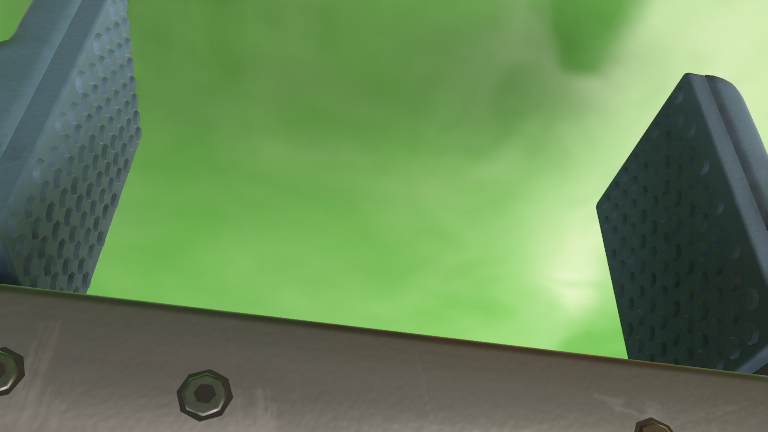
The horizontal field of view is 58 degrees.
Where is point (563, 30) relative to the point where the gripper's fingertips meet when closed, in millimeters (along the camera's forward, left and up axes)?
(15, -35, 18)

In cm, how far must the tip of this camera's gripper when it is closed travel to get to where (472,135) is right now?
4.3

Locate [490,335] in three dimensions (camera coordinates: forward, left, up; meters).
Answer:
(0.237, -0.036, -0.041)

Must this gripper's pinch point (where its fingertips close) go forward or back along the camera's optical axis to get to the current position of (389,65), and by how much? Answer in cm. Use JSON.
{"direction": "forward", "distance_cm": 2.4}

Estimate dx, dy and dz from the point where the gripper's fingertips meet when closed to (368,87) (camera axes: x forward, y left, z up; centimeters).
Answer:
(2.8, 0.6, 0.9)

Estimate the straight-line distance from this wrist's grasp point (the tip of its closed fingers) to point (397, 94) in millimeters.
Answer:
30

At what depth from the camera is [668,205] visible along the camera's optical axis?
0.121 metres

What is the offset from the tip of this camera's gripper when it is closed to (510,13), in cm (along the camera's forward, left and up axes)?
(1.2, -2.4, 2.1)

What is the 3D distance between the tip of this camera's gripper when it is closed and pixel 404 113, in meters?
0.034

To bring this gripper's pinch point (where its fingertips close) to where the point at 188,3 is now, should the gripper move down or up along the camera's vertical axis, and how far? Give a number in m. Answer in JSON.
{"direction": "up", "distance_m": 0.023}

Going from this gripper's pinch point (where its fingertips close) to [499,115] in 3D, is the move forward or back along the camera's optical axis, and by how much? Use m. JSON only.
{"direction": "forward", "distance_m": 0.033}

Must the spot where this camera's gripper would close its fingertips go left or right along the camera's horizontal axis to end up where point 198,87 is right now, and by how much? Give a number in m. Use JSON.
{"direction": "left", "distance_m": 0.045}

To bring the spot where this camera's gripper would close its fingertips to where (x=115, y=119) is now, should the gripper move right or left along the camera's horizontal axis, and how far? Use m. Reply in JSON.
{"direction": "left", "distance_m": 0.047}

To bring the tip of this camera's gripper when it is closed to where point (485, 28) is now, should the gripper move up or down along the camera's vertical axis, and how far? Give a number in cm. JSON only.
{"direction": "up", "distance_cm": 1.9}

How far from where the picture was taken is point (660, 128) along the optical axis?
5.00 inches

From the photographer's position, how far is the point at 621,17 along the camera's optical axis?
0.142 meters

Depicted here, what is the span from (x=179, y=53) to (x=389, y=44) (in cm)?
4.6

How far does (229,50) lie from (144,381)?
0.104 metres

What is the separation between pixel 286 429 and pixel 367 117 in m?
0.112

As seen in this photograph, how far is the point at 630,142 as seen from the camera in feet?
0.550
